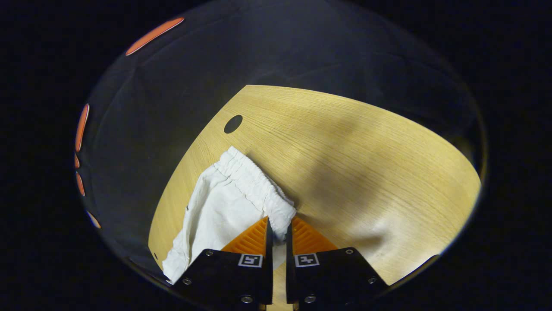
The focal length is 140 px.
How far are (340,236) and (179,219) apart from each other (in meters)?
0.33

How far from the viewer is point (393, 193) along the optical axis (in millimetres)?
100

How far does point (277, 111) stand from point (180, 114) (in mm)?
265

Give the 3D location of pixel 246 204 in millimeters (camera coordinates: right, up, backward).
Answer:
(-40, -66, -167)

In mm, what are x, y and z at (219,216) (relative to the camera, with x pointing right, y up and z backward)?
(-84, -93, -172)

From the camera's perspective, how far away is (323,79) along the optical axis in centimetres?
41.3

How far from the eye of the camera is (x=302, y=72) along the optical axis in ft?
1.29

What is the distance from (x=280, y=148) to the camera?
7.82 inches

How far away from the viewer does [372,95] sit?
0.43 metres

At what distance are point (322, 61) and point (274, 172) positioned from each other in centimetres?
47.3

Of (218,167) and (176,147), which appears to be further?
(176,147)

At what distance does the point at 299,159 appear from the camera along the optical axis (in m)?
0.17

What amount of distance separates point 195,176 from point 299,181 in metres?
0.24

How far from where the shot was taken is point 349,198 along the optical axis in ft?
0.41

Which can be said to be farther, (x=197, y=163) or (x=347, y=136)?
(x=197, y=163)

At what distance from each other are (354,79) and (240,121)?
1.546 ft

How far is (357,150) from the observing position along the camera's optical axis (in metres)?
0.14

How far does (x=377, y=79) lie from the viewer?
355 mm

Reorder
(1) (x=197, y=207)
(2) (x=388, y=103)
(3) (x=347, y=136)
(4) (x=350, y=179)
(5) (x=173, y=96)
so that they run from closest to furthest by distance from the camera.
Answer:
1. (4) (x=350, y=179)
2. (3) (x=347, y=136)
3. (1) (x=197, y=207)
4. (5) (x=173, y=96)
5. (2) (x=388, y=103)

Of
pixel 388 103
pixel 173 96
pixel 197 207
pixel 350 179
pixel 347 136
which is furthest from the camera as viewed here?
pixel 388 103

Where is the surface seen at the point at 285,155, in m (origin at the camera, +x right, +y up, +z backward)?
(0.011, 0.005, -0.188)

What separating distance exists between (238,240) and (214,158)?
21.6 centimetres

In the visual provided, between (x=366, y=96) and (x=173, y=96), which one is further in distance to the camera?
(x=366, y=96)
